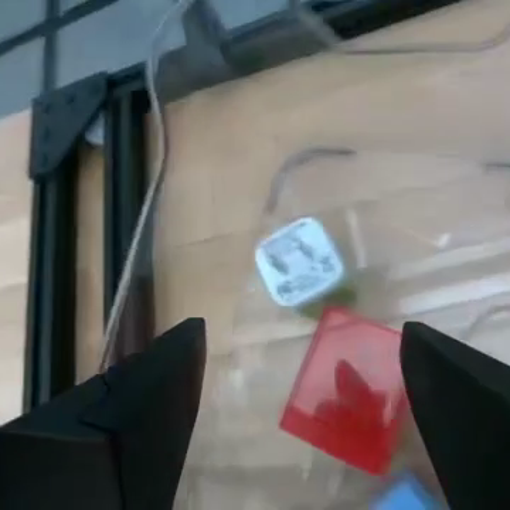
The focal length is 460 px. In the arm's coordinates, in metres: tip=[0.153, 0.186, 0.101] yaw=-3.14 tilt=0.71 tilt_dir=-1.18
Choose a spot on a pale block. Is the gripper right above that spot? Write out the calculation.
Pale block: pixel (296, 265)
Going straight down, the gripper lands at: (350, 365)
Error right in the image ≈ -0.018 m
Error up in the image ≈ 0.040 m
Image right, in the arm's axes = (cos(yaw), sin(yaw)) = (cos(-3.14), sin(-3.14)) = (-1.000, -0.002)
Image up, in the arm's axes = (-sin(yaw), cos(yaw)) = (0.002, -1.000)
Move = error right × image right + error up × image up = -0.018 × (-1.000, -0.002) + 0.040 × (0.002, -1.000) = (0.018, -0.040) m
New position = tip + move = (0.153, 0.186) + (0.018, -0.040) = (0.171, 0.146) m
Length of the move = √(0.018² + (-0.040)²) = 0.044 m
Lined up (within 0.02 m)? 0.044 ≥ 0.02, so no
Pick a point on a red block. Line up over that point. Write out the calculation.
Red block: pixel (349, 393)
Going straight down, the gripper lands at: (350, 365)
Error right in the image ≈ -0.001 m
Error up in the image ≈ -0.011 m
Image right, in the arm's axes = (cos(yaw), sin(yaw)) = (cos(-3.14), sin(-3.14)) = (-1.000, -0.002)
Image up, in the arm's axes = (-sin(yaw), cos(yaw)) = (0.002, -1.000)
Move = error right × image right + error up × image up = -0.001 × (-1.000, -0.002) + (-0.011) × (0.002, -1.000) = (0.001, 0.011) m
New position = tip + move = (0.153, 0.186) + (0.001, 0.011) = (0.154, 0.197) m
Length of the move = √(0.001² + 0.011²) = 0.011 m
Lined up before moving (within 0.02 m)? 0.011 < 0.02, so yes
